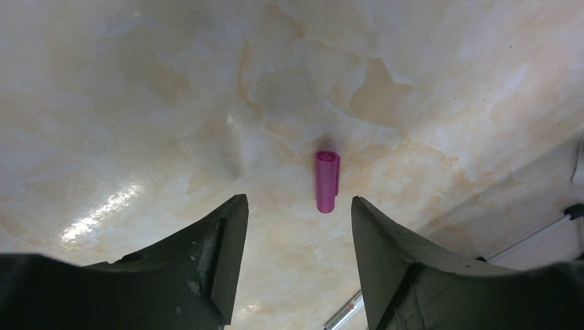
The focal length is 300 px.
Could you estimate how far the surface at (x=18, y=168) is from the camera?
about 12.6 centimeters
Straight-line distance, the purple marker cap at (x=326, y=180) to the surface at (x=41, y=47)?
about 12.9 centimeters
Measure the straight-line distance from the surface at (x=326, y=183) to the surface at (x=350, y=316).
about 18.7 centimeters
